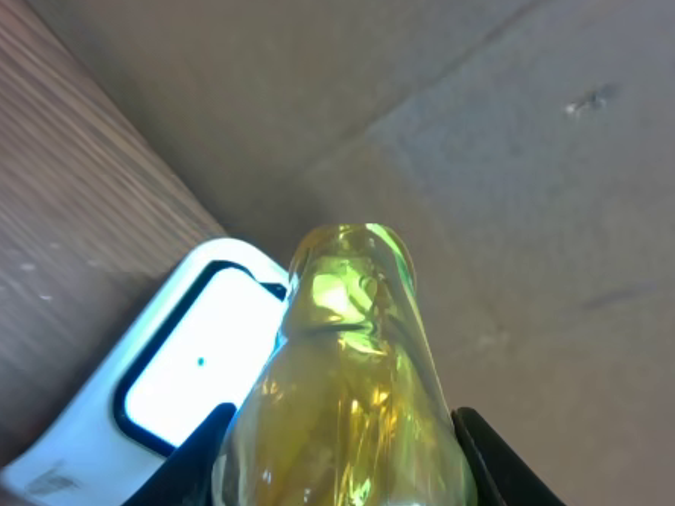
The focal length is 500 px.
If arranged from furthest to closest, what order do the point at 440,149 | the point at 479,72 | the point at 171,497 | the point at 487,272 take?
the point at 487,272
the point at 440,149
the point at 479,72
the point at 171,497

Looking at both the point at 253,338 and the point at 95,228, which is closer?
the point at 253,338

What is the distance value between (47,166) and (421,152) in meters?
0.20

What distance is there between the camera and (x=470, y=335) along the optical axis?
0.30 meters

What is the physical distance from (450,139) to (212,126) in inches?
5.80

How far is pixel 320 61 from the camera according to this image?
0.24 m

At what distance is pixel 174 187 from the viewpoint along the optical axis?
1.034ft

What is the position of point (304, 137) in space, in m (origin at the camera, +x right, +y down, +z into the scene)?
(-0.018, -0.064, 0.275)

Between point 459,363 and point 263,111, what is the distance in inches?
7.84

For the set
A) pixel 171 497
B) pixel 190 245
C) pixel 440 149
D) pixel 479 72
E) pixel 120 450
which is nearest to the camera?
pixel 171 497

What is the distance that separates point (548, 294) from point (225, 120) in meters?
0.21

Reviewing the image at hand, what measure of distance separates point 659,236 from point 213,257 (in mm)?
198

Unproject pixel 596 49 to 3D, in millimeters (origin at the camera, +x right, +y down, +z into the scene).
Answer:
(102, -80, 188)

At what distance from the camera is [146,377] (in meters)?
0.19

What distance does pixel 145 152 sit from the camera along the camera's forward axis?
1.017 ft

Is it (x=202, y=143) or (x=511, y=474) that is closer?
(x=511, y=474)

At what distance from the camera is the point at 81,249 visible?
26.3cm

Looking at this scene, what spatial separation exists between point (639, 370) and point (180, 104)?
305mm

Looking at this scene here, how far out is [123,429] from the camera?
7.27 inches

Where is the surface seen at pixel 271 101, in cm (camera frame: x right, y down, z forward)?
(-3.6, -8.3, 27.1)

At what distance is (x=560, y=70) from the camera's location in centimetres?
19.8

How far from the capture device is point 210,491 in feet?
0.24

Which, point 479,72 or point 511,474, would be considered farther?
point 479,72
